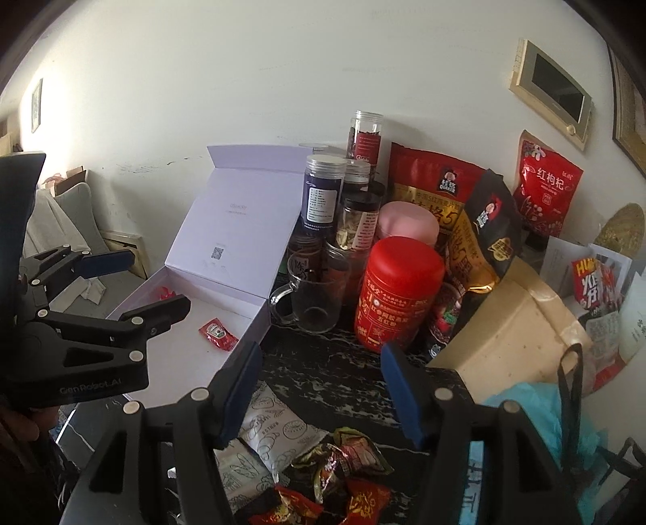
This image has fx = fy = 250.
the paper bag near 509,335 / the red canister near 398,291 distance (mm):
171
deeper of the red ketchup sachet near 218,333 and the red canister near 398,291:
red ketchup sachet
viewer distance to pixel 251,111 (mm):
436
